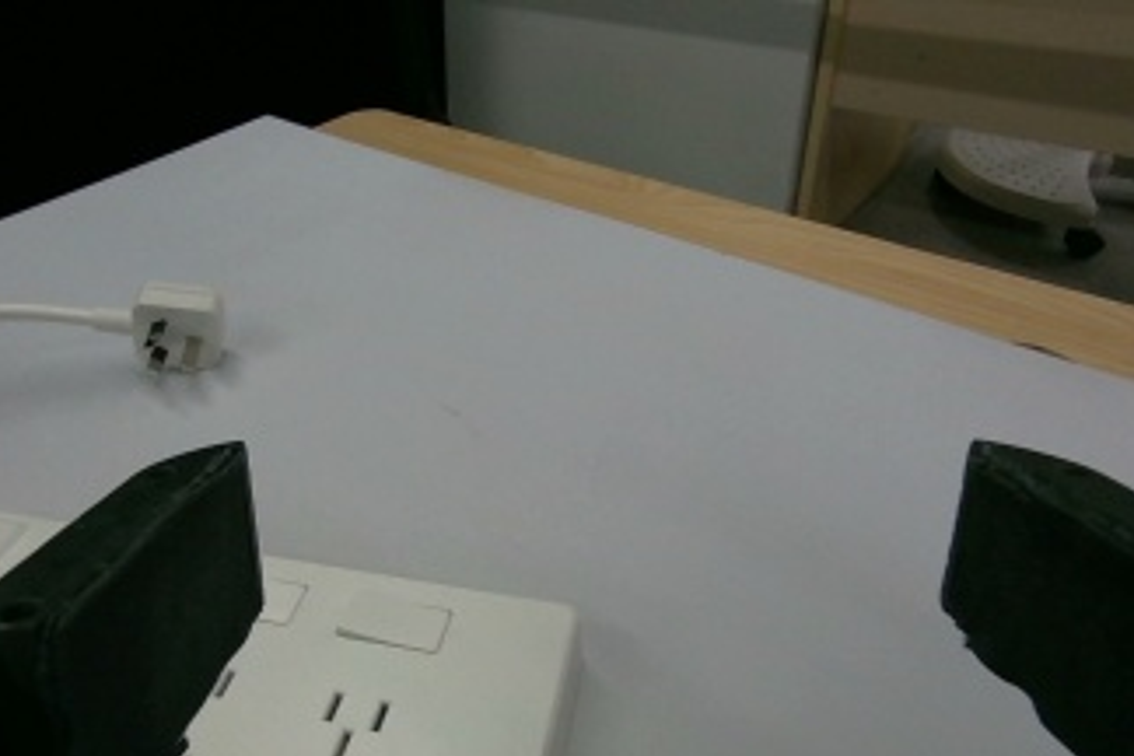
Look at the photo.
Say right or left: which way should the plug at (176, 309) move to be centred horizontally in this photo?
Right
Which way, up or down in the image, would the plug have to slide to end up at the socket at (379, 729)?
Down
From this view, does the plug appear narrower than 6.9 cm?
Yep
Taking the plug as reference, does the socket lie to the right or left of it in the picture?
Right
